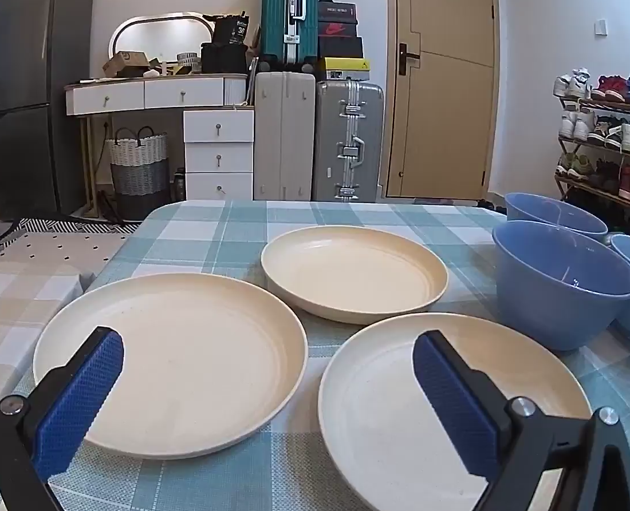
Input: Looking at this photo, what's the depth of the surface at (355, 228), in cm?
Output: 57
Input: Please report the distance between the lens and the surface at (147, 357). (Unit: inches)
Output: 12
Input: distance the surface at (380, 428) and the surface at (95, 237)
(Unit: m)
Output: 2.11
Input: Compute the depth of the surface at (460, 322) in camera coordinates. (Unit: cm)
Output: 34
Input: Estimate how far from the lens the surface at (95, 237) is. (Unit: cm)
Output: 183
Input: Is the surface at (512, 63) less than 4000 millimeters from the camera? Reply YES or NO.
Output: YES
